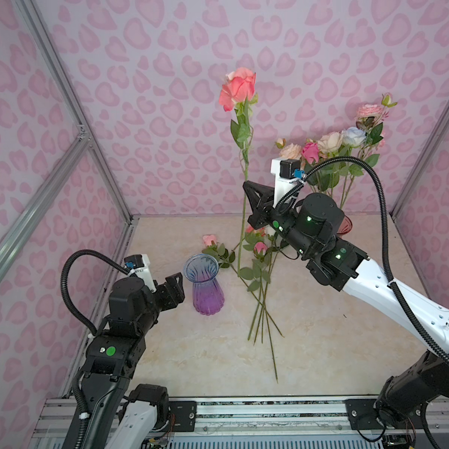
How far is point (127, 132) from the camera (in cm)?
97.5
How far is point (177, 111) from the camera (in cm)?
92.4
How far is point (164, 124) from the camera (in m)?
0.96
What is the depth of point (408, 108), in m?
0.92
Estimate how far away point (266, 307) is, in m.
0.94
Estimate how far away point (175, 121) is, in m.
0.95
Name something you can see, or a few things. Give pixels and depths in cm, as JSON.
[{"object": "cream white rose stem", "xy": [329, 143], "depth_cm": 79.9}, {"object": "purple blue glass vase", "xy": [201, 269], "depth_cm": 85.0}, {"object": "aluminium diagonal frame bar", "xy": [41, 188], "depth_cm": 75.8}, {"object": "aluminium base rail", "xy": [313, 421], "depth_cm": 74.1}]
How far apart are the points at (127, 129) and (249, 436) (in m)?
1.01
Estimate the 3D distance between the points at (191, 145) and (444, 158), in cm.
89.2
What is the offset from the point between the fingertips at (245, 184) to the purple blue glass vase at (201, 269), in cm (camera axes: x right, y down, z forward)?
-13.4, 21.2, 23.8
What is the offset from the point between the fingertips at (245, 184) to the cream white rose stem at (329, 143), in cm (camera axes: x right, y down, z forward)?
23.9, -15.3, 18.8
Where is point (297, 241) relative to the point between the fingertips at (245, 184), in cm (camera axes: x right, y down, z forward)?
9.9, 12.5, -8.8
